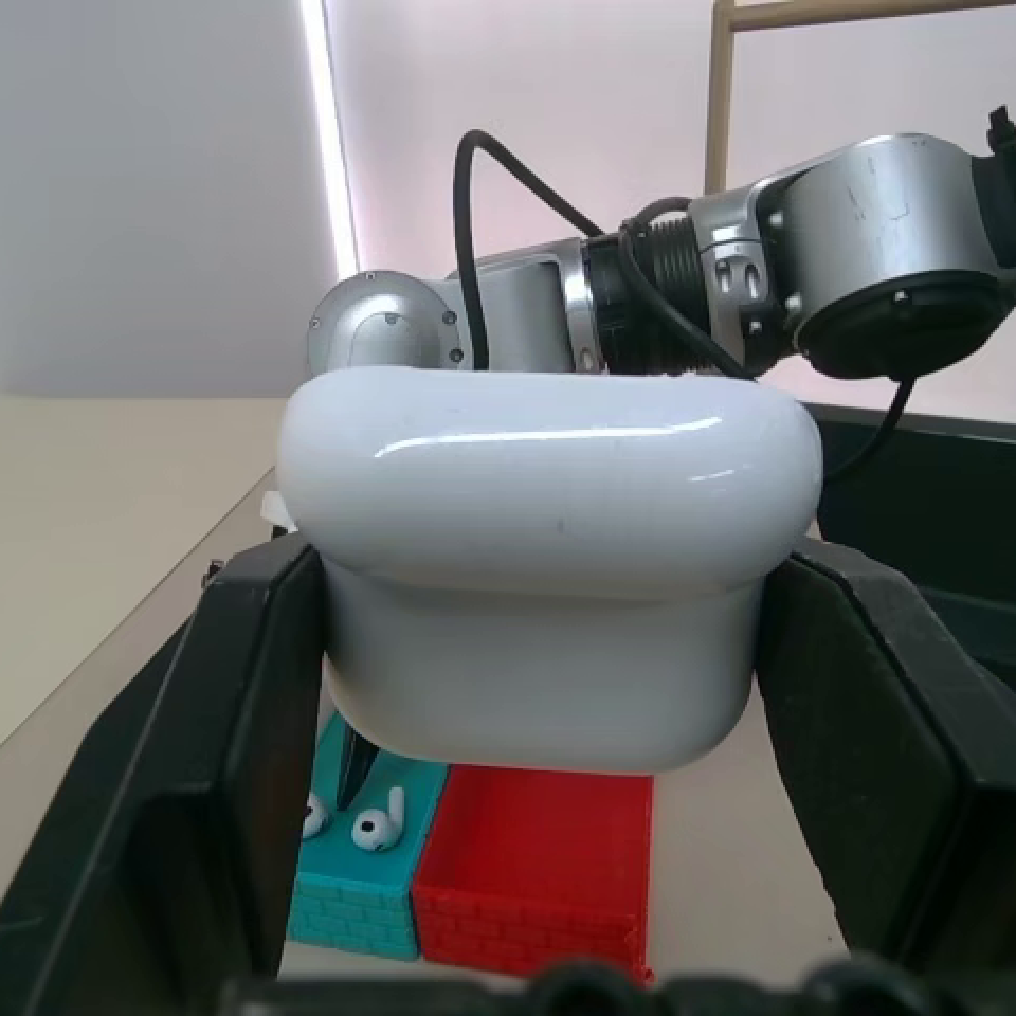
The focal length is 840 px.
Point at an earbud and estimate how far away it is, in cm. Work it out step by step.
Pixel: (377, 830)
Endpoints: (356, 846), (402, 809)
Apparent size = √((402 - 356)² + (846 - 809)²) = 59 px
Real size ≈ 2.1 cm
Depth = focal length × real size / apparent size = 840 × 2.1 / 59 = 29.9 cm
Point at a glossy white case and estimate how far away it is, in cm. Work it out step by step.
Pixel: (547, 545)
Endpoints: (328, 564), (763, 578)
Apparent size = √((763 - 328)² + (578 - 564)²) = 435 px
Real size ≈ 4.4 cm
Depth = focal length × real size / apparent size = 840 × 4.4 / 435 = 8.5 cm
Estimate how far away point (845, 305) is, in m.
0.27
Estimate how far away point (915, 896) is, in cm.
6.4
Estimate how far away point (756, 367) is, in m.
0.30
